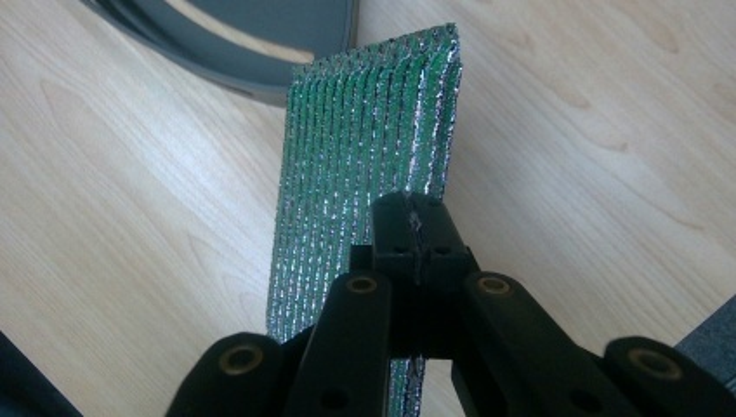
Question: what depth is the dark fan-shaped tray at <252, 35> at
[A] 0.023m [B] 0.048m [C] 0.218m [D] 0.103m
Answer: C

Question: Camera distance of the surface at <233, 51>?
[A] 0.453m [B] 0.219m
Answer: B

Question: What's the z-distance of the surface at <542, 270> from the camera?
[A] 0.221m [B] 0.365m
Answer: A

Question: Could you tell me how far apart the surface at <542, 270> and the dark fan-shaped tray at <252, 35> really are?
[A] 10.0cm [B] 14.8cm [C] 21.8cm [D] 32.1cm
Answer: C

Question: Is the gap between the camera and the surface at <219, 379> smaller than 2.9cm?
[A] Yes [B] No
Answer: B

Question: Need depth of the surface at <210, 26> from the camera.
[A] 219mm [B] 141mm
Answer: A

